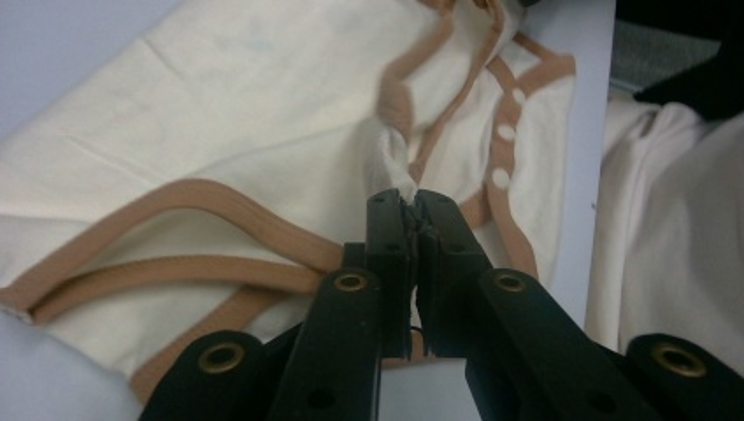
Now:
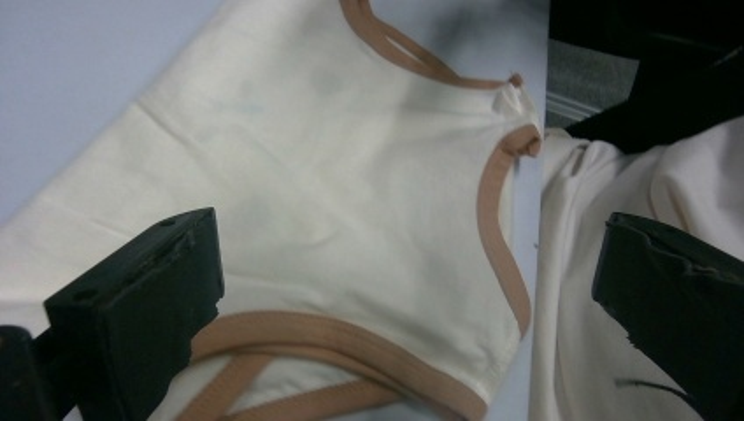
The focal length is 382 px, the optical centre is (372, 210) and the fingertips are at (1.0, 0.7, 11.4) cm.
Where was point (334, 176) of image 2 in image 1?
[342, 114]
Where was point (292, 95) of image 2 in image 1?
[304, 31]
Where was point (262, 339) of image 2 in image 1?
[273, 279]
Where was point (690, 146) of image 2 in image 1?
out of view
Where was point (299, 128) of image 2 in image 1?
[308, 65]
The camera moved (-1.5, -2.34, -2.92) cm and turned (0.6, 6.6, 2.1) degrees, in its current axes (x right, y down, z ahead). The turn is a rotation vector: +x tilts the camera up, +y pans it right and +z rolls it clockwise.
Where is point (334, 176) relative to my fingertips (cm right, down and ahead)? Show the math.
Same point in image 1: (342, 114)
Lens distortion: small
Corrected for the turn = (342, 114) rotated by (-0.6, -6.6, -2.1) degrees = (294, 119)
Parallax in y = 119 - 176 = -57 px
Pixels from centre = 119 - 210 = -91 px
Depth = (focal length * move down - pixels from centre * move ahead) / parallax = (382 * (-2.34) - (-91) * (-2.92)) / (-57) = (-893.88 - 265.72) / (-57) = -1159.6 / (-57) = 20.3 cm
Right of the camera = (x - centre x) * depth / focal length = (334 - 372) * 20.3 / 382 = -2.0 cm
Down from the camera = (y - centre y) * depth / focal length = (176 - 210) * 20.3 / 382 = -1.8 cm
From the fingertips = (right, down, depth) - fingertips = (-2.0, -1.8, 20.3) - (1.0, 0.7, 11.4) = (-3.0, -2.5, 8.9) cm
Is that point where the fingertips would close? no
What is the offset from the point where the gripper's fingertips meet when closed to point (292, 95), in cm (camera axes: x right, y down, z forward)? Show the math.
Same point in image 1: (304, 31)
Lens distortion: small
Corrected for the turn = (304, 31) rotated by (-0.6, -6.6, -2.1) degrees = (251, 34)
Parallax in y = 34 - 95 = -61 px
Pixels from centre = 34 - 210 = -176 px
Depth = (focal length * move down - pixels from centre * move ahead) / parallax = (382 * (-2.34) - (-176) * (-2.92)) / (-61) = (-893.88 - 513.92) / (-61) = -1407.8 / (-61) = 23.1 cm
Right of the camera = (x - centre x) * depth / focal length = (292 - 372) * 23.1 / 382 = -4.8 cm
Down from the camera = (y - centre y) * depth / focal length = (95 - 210) * 23.1 / 382 = -7.0 cm
From the fingertips = (right, down, depth) - fingertips = (-4.8, -7.0, 23.1) - (1.0, 0.7, 11.4) = (-5.8, -7.7, 11.7) cm
Is that point where the fingertips would close? no
